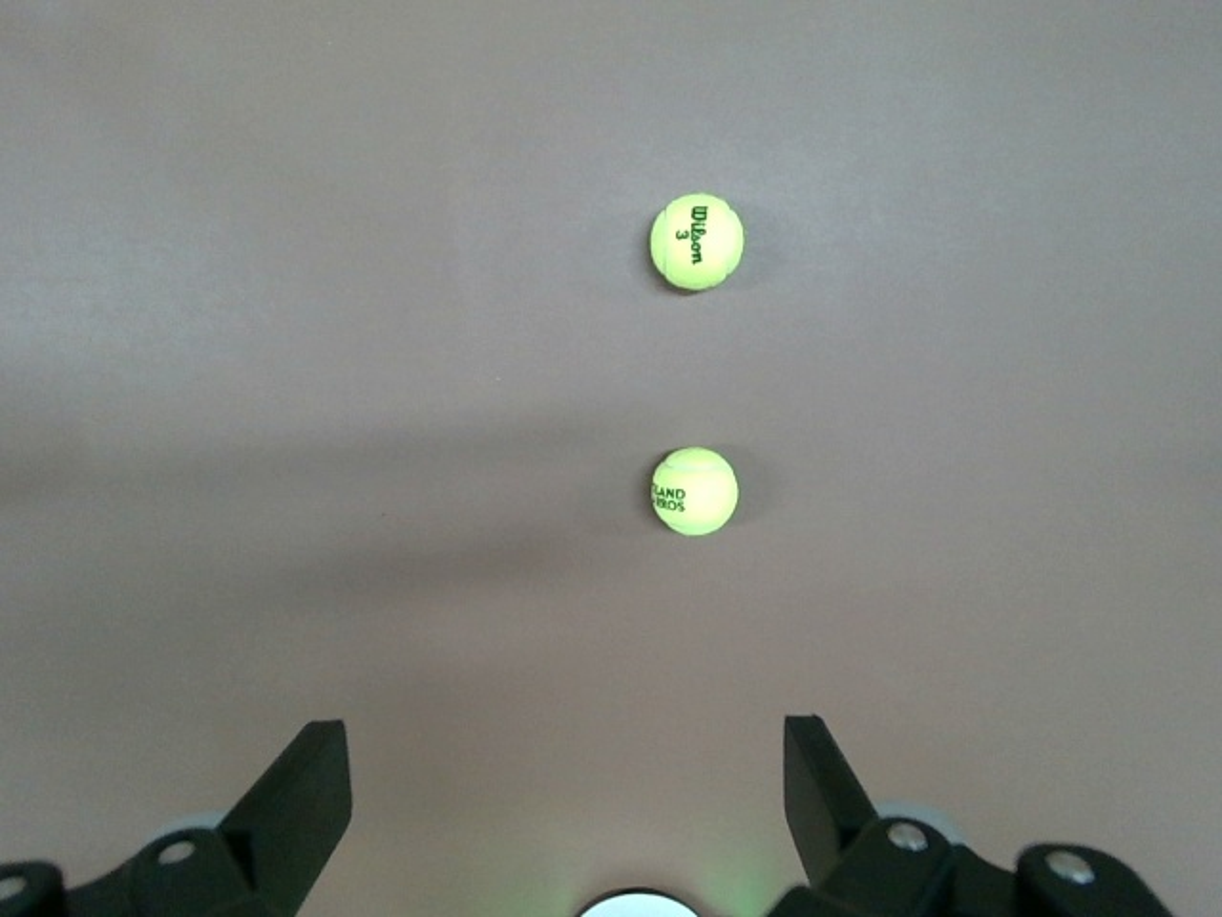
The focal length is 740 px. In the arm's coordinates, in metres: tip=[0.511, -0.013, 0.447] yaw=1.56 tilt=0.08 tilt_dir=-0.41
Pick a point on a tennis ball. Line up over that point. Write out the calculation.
Tennis ball: at (697, 230)
Going straight down, the gripper lands at: (613, 429)
Error right in the picture ≈ 0.062 m
Error up in the picture ≈ 0.150 m
Picture right, in the arm's axes = (cos(yaw), sin(yaw)) = (cos(1.56), sin(1.56)) = (0.011, 1.000)
Picture up, in the arm's axes = (-sin(yaw), cos(yaw)) = (-1.000, 0.011)
Move = error right × picture right + error up × picture up = 0.062 × (0.011, 1.000) + 0.150 × (-1.000, 0.011) = (-0.149, 0.064) m
Target = tip + move = (0.511, -0.013) + (-0.149, 0.064) = (0.362, 0.051) m
Distance to move = √((-0.149)² + 0.064²) = 0.162 m
Already lined up (within 0.02 m)? 0.162 ≥ 0.02, so no
